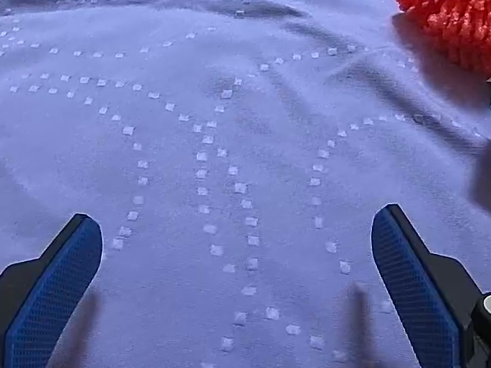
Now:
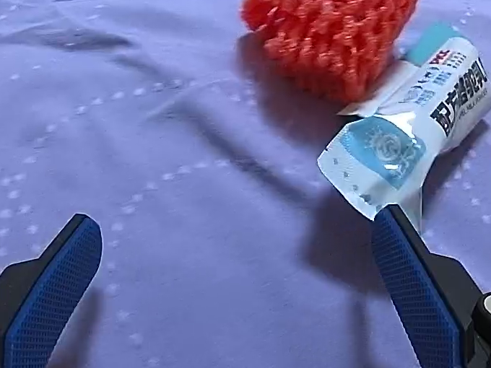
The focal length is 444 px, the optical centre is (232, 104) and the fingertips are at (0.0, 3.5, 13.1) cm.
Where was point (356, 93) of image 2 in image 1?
out of view
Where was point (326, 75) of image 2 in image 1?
[479, 47]
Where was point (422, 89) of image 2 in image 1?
out of view
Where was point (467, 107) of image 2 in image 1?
out of view
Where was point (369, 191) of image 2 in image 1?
out of view
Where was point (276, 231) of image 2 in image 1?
[451, 174]
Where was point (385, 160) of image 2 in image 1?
out of view
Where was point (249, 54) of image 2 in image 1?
[404, 30]
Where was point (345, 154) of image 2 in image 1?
out of view
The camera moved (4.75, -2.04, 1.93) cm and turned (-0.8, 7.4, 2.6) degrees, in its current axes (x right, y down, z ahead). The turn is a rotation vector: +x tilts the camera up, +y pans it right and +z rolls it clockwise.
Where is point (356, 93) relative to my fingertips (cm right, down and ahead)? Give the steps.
Same point in image 1: out of view, so can't triangulate
Depth: about 15.8 cm
Right of the camera = (x - centre x) * depth / focal length = (356 - 232) * 15.8 / 444 = 4.4 cm
Down from the camera = (y - centre y) * depth / focal length = (93 - 104) * 15.8 / 444 = -0.4 cm
From the fingertips = (right, down, depth) - fingertips = (4.4, -0.4, 15.8) - (0.0, 3.5, 13.1) = (4.4, -3.9, 2.7) cm
Between the fingers? no
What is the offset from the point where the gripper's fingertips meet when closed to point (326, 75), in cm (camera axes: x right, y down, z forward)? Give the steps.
Same point in image 1: (479, 47)
Lens distortion: too large to triangulate
Depth: about 15.7 cm
Right of the camera = (x - centre x) * depth / focal length = (326 - 232) * 15.7 / 444 = 3.3 cm
Down from the camera = (y - centre y) * depth / focal length = (75 - 104) * 15.7 / 444 = -1.0 cm
From the fingertips = (right, down, depth) - fingertips = (3.3, -1.0, 15.7) - (0.0, 3.5, 13.1) = (3.3, -4.5, 2.6) cm
Between the fingers? no
